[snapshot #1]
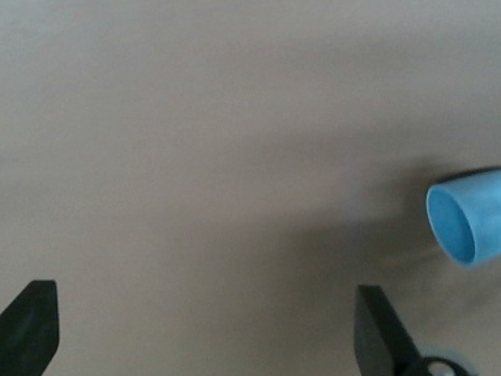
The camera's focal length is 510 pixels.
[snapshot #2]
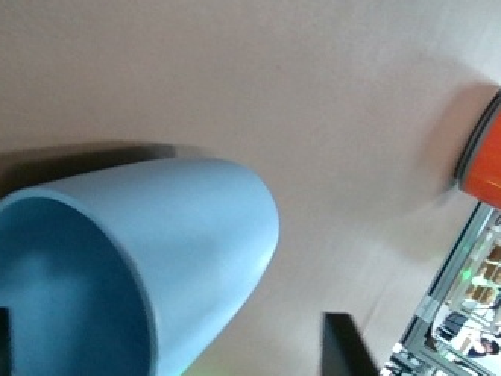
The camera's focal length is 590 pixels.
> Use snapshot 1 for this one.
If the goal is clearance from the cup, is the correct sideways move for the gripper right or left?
left
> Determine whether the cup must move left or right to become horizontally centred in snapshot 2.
right
